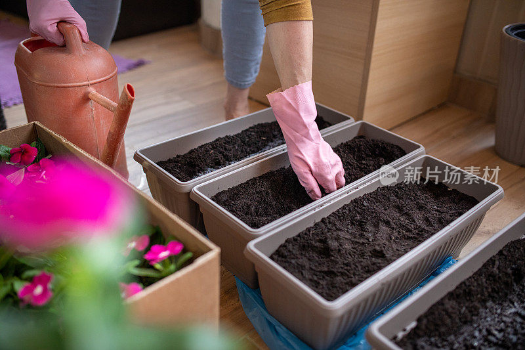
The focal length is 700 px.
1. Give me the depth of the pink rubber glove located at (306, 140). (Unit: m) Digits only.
1.30
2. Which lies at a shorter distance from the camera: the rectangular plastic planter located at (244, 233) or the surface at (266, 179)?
rectangular plastic planter located at (244, 233)
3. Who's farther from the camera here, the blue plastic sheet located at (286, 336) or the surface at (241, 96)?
surface at (241, 96)
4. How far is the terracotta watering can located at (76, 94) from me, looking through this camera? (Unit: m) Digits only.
1.30
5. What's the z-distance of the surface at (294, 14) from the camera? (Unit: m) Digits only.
1.23
